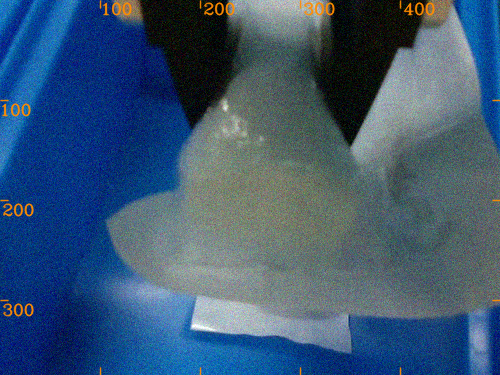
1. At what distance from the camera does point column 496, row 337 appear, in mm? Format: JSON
{"result_mm": 155}
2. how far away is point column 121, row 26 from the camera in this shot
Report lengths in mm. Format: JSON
{"result_mm": 236}
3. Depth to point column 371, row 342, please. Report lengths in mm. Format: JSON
{"result_mm": 224}
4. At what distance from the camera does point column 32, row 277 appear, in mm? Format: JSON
{"result_mm": 187}
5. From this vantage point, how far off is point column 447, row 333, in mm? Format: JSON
{"result_mm": 165}
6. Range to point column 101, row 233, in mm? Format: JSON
{"result_mm": 261}
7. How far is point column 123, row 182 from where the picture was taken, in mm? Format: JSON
{"result_mm": 276}
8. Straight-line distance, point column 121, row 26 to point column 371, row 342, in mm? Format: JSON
{"result_mm": 171}
